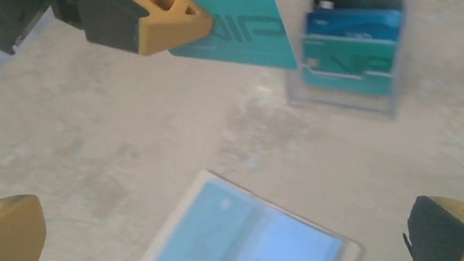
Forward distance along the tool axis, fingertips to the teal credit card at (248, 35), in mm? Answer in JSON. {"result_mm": 110}
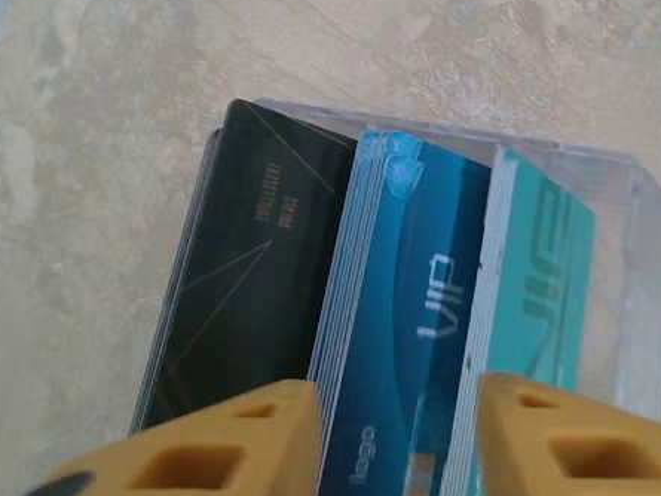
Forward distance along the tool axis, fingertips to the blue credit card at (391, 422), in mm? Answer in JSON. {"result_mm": 27}
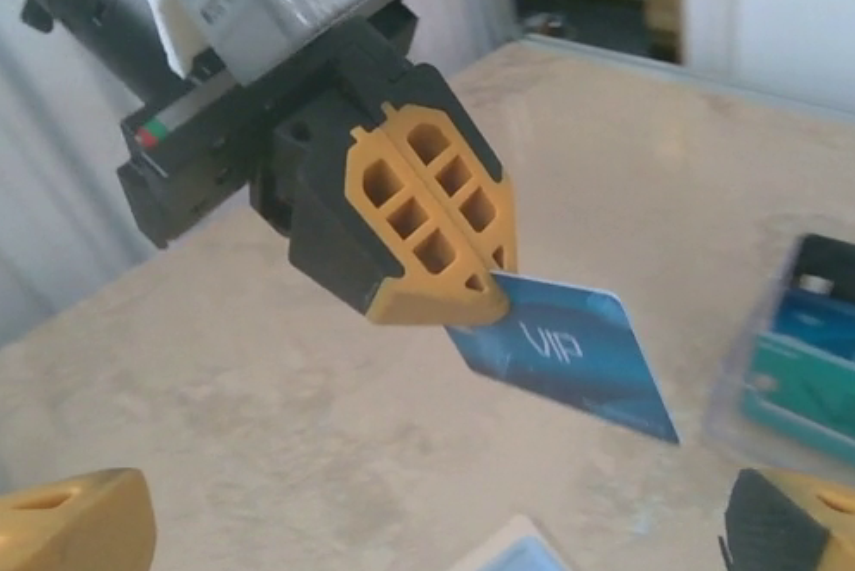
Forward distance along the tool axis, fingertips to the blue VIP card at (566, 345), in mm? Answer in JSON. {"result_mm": 87}
